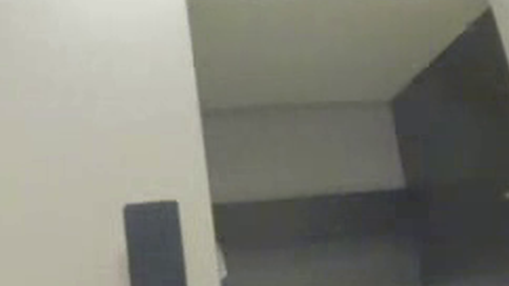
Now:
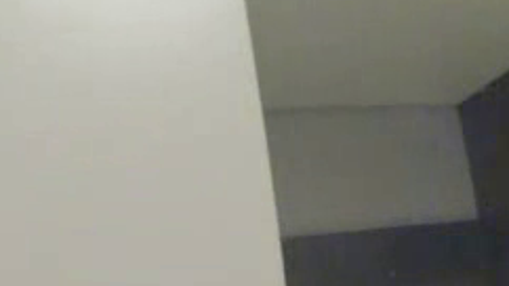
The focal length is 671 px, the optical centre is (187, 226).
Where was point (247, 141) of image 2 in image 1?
[188, 123]
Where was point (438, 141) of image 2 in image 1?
[379, 129]
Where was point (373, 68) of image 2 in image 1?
[311, 76]
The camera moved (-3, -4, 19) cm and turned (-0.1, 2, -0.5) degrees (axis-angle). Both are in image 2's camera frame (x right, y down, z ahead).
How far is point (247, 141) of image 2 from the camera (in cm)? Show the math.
Match in image 1: (188, 123)
Lens distortion: too large to triangulate
Estimated depth ≈ 19.9 cm
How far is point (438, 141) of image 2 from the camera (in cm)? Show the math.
Match in image 1: (379, 129)
Lens distortion: too large to triangulate
Estimated depth ≈ 53.9 cm
